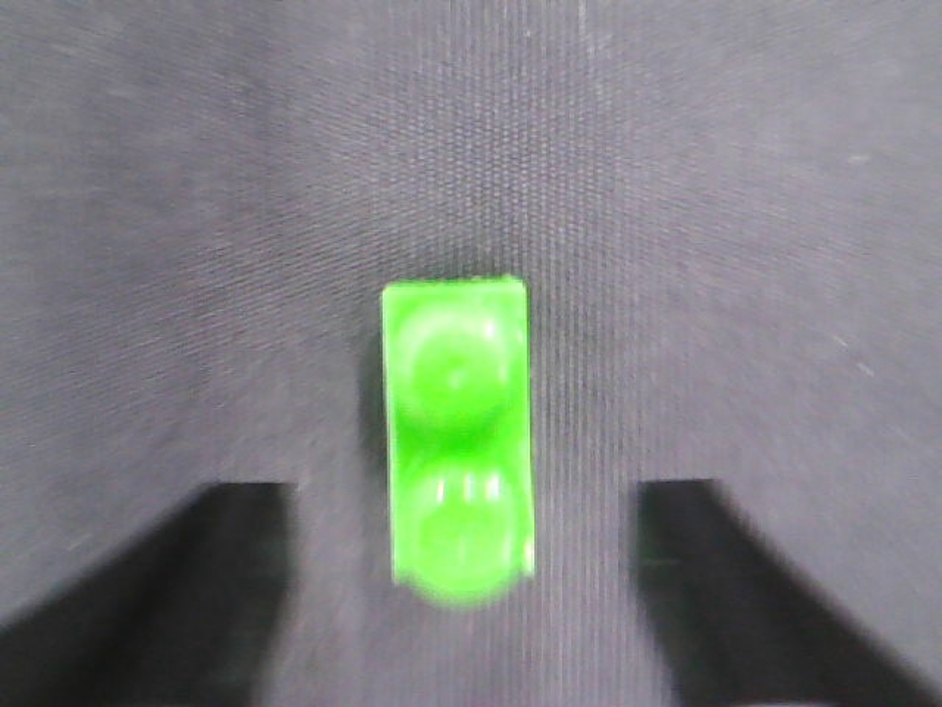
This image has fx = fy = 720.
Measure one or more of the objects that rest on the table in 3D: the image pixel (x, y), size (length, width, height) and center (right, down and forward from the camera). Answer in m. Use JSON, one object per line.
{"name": "green lego brick", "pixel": [457, 376], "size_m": [0.063, 0.029, 0.041], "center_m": [-0.002, 0.015, 0.161]}

